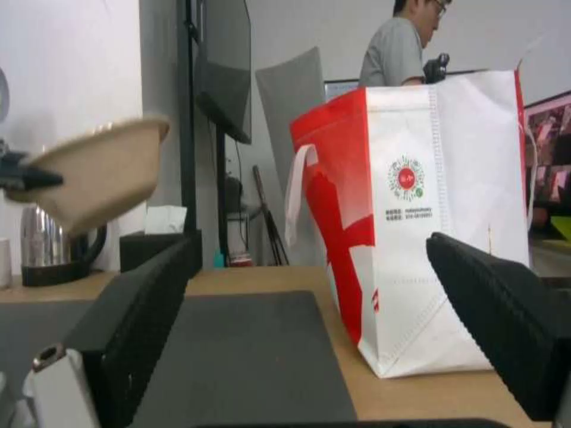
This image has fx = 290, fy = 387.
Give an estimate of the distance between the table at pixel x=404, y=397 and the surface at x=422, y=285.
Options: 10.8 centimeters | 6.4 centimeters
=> 10.8 centimeters
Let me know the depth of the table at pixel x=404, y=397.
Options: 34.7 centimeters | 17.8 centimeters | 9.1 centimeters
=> 34.7 centimeters
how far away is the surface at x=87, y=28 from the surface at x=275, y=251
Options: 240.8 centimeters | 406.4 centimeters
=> 240.8 centimeters
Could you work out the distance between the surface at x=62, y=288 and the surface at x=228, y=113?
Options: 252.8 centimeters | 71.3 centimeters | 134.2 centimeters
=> 71.3 centimeters
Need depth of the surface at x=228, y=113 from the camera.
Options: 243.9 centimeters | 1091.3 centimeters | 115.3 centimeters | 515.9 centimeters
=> 115.3 centimeters
